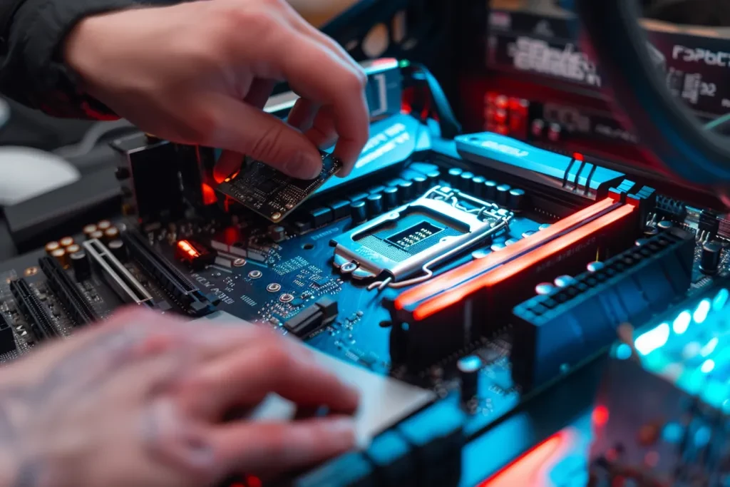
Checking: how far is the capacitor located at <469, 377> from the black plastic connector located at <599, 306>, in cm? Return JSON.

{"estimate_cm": 3.3}

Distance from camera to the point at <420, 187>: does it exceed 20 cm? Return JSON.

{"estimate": true}

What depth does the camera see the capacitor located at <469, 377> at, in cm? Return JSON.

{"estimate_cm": 22.3}

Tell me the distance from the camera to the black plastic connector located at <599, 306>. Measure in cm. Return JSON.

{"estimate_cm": 23.1}

